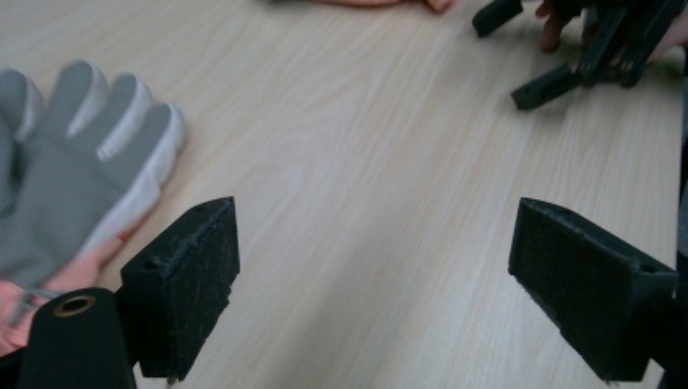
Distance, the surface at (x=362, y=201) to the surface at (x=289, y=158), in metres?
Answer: 0.057 metres
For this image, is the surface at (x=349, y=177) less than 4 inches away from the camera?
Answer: no
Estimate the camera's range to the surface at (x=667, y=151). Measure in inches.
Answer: 10.5 inches
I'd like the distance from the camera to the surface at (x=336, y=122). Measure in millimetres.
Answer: 253 millimetres
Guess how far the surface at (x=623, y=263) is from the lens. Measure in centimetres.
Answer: 6.5 centimetres
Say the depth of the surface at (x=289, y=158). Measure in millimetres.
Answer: 234 millimetres
